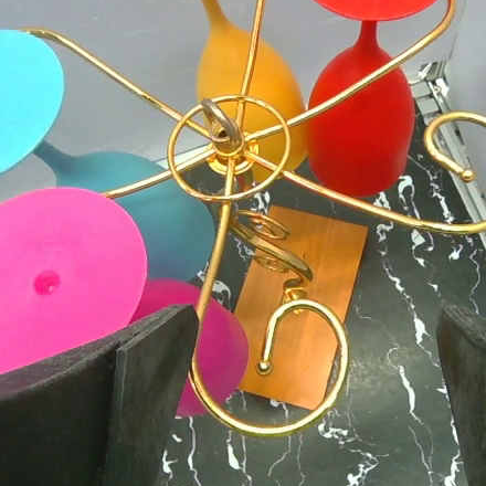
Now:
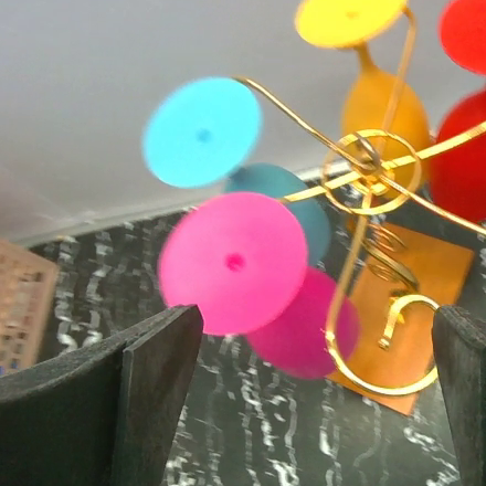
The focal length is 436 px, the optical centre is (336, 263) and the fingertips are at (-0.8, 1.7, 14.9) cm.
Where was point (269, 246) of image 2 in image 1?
[94, 255]
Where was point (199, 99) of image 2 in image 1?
out of view
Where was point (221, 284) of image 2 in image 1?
[25, 315]
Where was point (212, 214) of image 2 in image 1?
[6, 221]
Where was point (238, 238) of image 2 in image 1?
[46, 249]
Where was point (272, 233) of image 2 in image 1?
[96, 238]
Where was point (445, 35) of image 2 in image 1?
out of view
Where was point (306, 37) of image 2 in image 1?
out of view
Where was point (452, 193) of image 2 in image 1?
[335, 168]
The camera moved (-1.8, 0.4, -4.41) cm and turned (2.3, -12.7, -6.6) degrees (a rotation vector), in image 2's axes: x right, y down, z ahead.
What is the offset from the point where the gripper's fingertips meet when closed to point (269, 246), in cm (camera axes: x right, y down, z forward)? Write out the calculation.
Match in image 1: (94, 255)
Lens distortion: small
Without the rotation = (94, 255) rotated by (-2.3, 12.7, 6.6) degrees = (209, 252)
Parallax in x = 209 - 269 = -60 px
Pixels from centre = 209 - 336 = -127 px
Depth = (focal length * move right - pixels from centre * move ahead) / parallax = (436 * (-1.8) - (-127) * (-4.41)) / (-60) = (-784.8 - 560.07) / (-60) = -1344.87 / (-60) = 22.4 cm
Right of the camera = (x - centre x) * depth / focal length = (269 - 336) * 22.4 / 436 = -3.4 cm
Down from the camera = (y - centre y) * depth / focal length = (246 - 263) * 22.4 / 436 = -0.9 cm
Offset = (right, down, depth) - fingertips = (-3.4, -0.9, 22.4) - (-0.8, 1.7, 14.9) = (-2.6, -2.6, 7.5) cm
If I closed now, would that point be between the fingertips? no
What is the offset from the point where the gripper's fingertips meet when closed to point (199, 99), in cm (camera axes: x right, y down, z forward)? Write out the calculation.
Match in image 1: out of view, so can't triangulate
Depth ~ 26.5 cm
Right of the camera = (x - centre x) * depth / focal length = (199 - 336) * 26.5 / 436 = -8.3 cm
Down from the camera = (y - centre y) * depth / focal length = (99 - 263) * 26.5 / 436 = -10.0 cm
Offset = (right, down, depth) - fingertips = (-8.3, -10.0, 26.5) - (-0.8, 1.7, 14.9) = (-7.5, -11.7, 11.6) cm
If I closed now, would that point be between the fingertips? no
